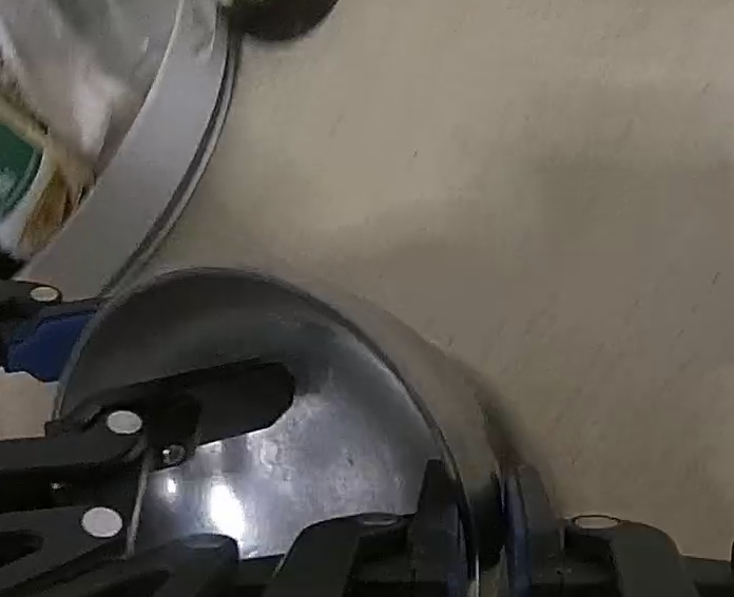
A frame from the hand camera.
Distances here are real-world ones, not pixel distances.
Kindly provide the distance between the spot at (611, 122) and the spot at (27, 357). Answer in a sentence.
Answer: The vector from the spot at (611, 122) to the spot at (27, 357) has a length of 0.256 metres.
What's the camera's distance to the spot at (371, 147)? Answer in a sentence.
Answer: The depth of the spot at (371, 147) is 0.377 metres.
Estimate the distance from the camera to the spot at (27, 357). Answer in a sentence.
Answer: The spot at (27, 357) lies at roughly 0.182 metres from the camera.
